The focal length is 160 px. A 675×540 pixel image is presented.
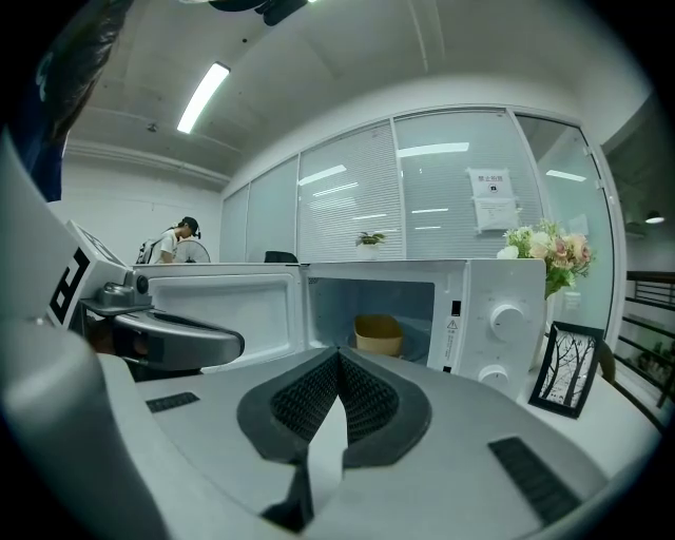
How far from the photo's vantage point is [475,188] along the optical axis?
866 mm

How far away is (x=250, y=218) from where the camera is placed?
210.2 centimetres

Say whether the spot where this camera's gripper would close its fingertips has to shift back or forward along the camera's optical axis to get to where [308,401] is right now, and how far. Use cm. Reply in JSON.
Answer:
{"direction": "back", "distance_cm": 3.6}

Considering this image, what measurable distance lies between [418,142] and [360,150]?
0.529 meters

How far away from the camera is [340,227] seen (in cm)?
139.5

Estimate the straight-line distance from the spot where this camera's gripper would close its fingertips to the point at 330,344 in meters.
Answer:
0.317

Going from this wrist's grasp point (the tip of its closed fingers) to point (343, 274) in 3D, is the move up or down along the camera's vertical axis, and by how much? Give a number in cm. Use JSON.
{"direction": "up", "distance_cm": 4.2}

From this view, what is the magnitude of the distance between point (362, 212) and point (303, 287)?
108.4 cm

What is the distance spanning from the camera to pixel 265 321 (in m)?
0.328

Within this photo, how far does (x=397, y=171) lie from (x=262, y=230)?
1714 mm

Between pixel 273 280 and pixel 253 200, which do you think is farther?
pixel 253 200

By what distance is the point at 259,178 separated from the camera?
2.017 metres

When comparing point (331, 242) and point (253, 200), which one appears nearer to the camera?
point (331, 242)

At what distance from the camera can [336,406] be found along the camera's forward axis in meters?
0.232

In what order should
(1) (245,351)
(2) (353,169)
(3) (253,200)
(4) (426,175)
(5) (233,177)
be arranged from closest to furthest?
(1) (245,351) < (4) (426,175) < (2) (353,169) < (3) (253,200) < (5) (233,177)

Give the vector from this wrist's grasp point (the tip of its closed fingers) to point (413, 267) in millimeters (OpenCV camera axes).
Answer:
(123, -56, 127)

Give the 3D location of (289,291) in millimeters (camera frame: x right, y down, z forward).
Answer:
(-114, 52, 358)

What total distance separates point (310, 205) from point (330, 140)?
75.9 centimetres

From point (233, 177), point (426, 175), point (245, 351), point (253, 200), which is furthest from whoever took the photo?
point (233, 177)

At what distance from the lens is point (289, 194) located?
1706 millimetres

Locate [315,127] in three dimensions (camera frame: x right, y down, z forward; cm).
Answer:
(-27.7, -171.4, 153.2)

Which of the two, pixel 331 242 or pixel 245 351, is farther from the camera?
pixel 331 242

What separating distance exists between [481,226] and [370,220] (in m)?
0.832

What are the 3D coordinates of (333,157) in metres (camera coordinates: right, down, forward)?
(-0.052, -1.139, 1.430)

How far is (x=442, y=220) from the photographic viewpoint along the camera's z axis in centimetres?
100.1

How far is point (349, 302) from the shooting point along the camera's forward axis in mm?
555

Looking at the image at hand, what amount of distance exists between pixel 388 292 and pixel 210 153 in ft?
13.434
